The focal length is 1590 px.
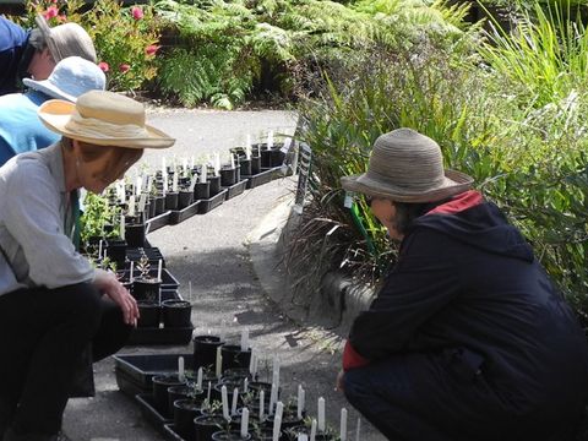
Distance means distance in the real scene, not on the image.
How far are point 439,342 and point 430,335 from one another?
0.11 ft

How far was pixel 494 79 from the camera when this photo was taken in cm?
915

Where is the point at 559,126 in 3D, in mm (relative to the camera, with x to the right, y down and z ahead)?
(1365, -482, 8150)

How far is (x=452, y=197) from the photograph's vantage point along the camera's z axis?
4.44m

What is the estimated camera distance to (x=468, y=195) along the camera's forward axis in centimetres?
437

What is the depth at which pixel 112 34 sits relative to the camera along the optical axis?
1558cm

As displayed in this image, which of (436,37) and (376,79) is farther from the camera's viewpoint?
(436,37)

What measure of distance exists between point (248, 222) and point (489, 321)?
5.58 m

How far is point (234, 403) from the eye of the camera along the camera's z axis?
5.31 m

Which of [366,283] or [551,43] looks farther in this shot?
[551,43]

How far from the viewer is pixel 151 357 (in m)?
6.02

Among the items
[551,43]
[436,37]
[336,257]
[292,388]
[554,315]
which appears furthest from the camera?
[436,37]

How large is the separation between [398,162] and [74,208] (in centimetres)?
119

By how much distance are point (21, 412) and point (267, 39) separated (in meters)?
12.0

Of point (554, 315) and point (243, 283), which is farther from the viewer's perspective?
point (243, 283)

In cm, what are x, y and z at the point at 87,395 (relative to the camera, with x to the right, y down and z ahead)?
(-67, 56, 515)

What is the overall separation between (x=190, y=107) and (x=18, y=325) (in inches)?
455

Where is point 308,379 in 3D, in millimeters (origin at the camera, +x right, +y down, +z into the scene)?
(56, 625, 6254)

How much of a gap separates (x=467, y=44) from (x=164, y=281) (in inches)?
235

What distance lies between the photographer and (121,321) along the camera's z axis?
5147 millimetres

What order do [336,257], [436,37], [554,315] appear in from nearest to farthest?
[554,315], [336,257], [436,37]

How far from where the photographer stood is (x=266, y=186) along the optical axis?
11138mm

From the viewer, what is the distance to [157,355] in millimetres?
6029
